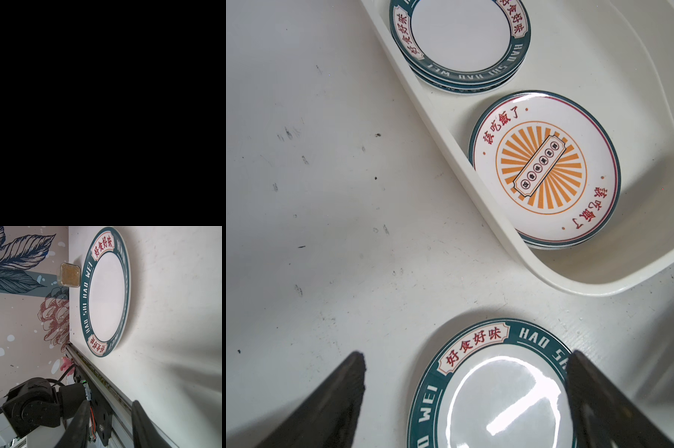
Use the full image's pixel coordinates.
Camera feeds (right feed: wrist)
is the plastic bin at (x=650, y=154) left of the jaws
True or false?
False
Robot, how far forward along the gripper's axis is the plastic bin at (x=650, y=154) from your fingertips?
Approx. 28 centimeters
